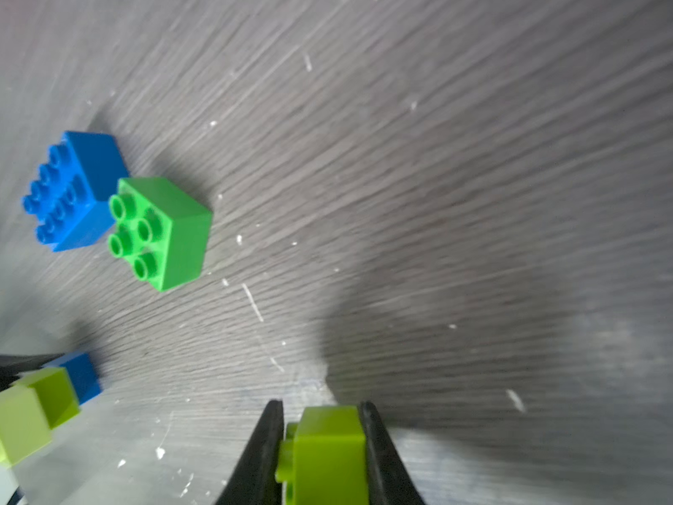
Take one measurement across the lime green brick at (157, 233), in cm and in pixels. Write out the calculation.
Actual size ~ 3.7 cm
Edge pixels: (116, 225), (206, 243)
Size in the image = sqrt((206 - 116)**2 + (243 - 225)**2) = 92 px
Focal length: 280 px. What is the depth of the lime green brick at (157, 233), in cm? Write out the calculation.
Depth = focal length * actual size / size in the image = 280 * 3.7 / 92 = 11.3 cm
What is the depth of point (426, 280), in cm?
8.2
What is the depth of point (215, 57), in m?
0.098
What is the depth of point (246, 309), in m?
0.121
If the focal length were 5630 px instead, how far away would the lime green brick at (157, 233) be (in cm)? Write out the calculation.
Depth = focal length * actual size / size in the image = 5630 * 3.7 / 92 = 226.4 cm
